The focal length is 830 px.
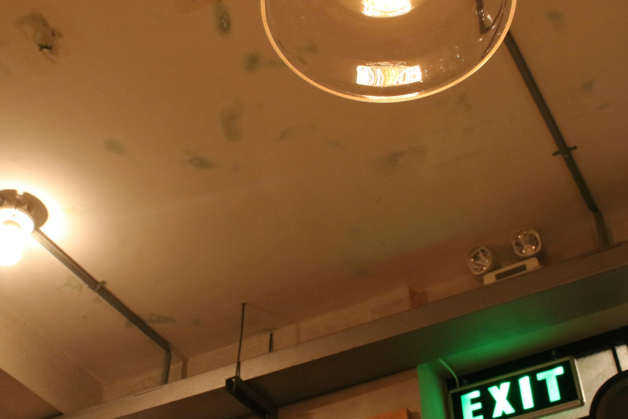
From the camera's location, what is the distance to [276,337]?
402 centimetres

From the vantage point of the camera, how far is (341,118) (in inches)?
125

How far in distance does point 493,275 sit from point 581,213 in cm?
44

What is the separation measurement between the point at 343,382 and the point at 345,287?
43 centimetres

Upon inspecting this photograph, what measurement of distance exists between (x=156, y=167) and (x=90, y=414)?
1374mm

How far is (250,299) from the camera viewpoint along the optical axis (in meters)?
3.90

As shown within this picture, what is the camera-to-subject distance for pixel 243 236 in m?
3.60

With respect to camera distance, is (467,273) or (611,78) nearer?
(611,78)

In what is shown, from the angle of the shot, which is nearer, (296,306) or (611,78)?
(611,78)

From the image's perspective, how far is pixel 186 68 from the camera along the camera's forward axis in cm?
300

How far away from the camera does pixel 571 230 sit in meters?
3.61

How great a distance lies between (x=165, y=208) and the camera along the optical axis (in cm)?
347

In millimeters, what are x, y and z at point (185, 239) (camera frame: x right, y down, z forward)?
(-561, 133, 3597)

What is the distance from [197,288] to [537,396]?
153 centimetres

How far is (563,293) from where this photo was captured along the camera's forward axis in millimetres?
3266

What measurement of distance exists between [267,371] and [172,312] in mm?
610

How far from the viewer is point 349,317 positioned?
3910mm

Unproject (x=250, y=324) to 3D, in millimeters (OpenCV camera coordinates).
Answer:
(-311, 557, 4026)

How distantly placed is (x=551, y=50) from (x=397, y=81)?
1167 millimetres

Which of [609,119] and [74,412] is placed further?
[74,412]

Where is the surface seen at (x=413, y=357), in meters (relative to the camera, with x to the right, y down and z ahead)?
(0.42, 0.62, 3.57)
